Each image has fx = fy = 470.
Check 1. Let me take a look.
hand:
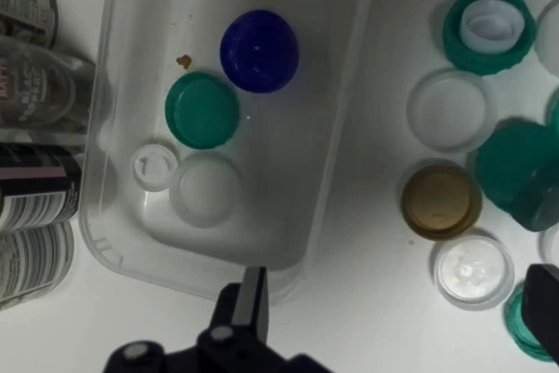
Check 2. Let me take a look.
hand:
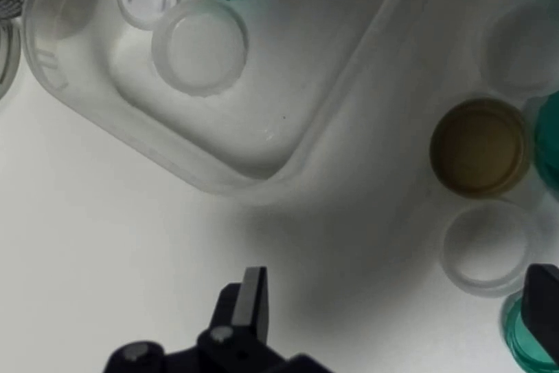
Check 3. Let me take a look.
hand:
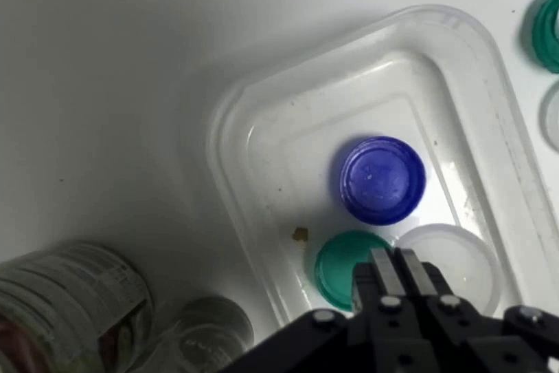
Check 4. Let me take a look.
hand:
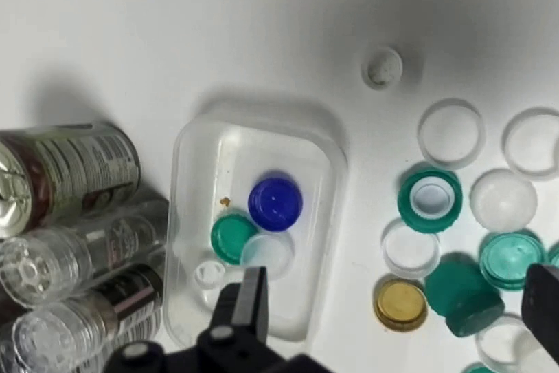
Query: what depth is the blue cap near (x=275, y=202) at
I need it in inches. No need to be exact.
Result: 14
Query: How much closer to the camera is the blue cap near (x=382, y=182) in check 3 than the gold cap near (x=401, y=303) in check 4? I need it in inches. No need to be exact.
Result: 5
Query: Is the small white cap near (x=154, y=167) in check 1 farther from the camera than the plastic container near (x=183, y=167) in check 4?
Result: no
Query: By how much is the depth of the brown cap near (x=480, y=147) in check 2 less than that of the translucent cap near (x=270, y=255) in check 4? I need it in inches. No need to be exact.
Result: 7
